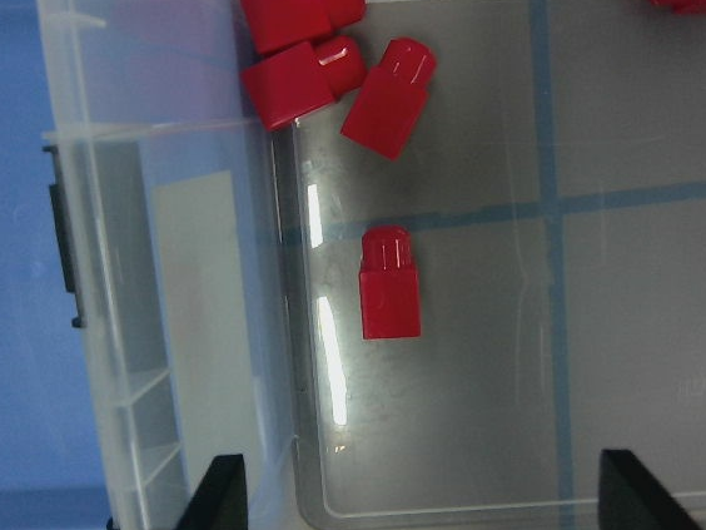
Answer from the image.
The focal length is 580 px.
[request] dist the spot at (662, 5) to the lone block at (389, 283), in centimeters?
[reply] It's about 20.0 centimetres.
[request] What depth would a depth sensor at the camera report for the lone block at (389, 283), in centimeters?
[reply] Estimated at 29.9 centimetres.
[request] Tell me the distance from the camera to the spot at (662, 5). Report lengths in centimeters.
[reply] Depth: 29.0 centimetres.
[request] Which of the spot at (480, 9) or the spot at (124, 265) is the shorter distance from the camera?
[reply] Should be the spot at (124, 265).
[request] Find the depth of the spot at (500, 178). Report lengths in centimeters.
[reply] 32.3 centimetres.
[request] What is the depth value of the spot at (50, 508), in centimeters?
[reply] The spot at (50, 508) sits about 36.4 centimetres away.
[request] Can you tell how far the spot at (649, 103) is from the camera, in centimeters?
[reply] I'd estimate 31.1 centimetres.
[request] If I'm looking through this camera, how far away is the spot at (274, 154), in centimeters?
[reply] About 32.3 centimetres.
